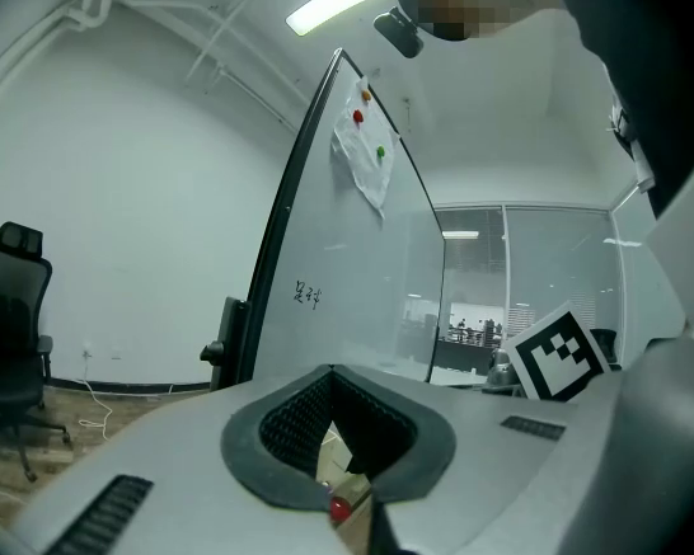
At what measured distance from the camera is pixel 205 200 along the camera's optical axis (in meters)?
1.352

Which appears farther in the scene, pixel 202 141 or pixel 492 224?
pixel 492 224

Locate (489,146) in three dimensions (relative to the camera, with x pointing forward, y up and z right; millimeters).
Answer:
(1752, 1550, 1754)

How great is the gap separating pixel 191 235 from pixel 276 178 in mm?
1123

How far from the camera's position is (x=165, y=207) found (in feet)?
3.602

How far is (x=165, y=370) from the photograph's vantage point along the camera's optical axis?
1.111m

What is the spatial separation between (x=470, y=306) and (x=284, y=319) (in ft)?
6.026

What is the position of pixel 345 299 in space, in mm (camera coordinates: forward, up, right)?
(301, -34, -3)

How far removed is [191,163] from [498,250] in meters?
2.898

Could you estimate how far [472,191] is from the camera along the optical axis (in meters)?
1.793

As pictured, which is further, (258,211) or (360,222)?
(258,211)

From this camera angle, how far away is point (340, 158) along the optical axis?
268 mm

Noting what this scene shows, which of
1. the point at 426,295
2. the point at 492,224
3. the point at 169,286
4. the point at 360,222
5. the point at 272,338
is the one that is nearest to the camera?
the point at 272,338

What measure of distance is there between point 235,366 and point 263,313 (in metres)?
0.060

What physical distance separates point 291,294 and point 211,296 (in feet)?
5.524

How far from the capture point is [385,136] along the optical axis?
0.380 meters

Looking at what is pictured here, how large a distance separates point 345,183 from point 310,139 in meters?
0.086

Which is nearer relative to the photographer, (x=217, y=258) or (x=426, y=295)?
(x=426, y=295)

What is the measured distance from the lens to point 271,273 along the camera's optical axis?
0.189m

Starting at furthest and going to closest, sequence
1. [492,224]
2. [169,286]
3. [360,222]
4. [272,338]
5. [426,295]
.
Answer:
1. [492,224]
2. [169,286]
3. [426,295]
4. [360,222]
5. [272,338]

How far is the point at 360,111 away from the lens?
297 mm

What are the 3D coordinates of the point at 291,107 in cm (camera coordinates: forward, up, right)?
(184.6, 214.7, -65.7)

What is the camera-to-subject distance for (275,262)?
19.2 centimetres
